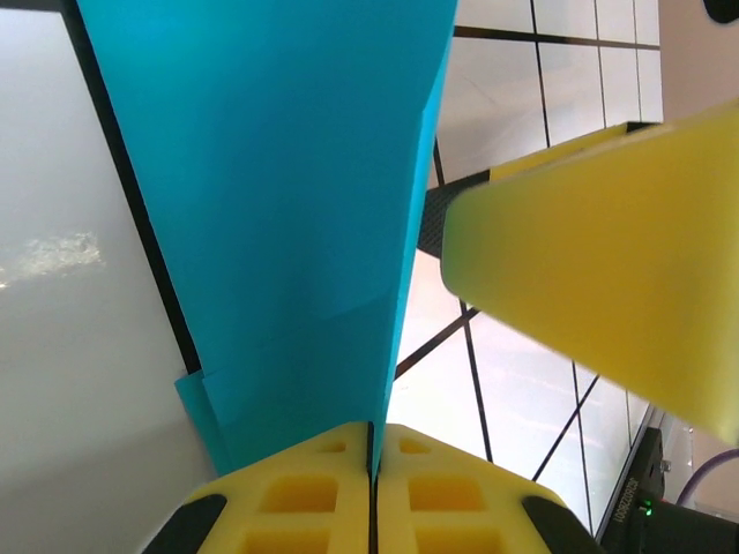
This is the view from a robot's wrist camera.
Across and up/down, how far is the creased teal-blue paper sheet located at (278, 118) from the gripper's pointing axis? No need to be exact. 2 cm left / 6 cm up
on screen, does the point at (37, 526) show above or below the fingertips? below
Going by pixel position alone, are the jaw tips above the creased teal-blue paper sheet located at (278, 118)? no
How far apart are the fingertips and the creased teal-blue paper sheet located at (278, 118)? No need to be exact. 7 cm
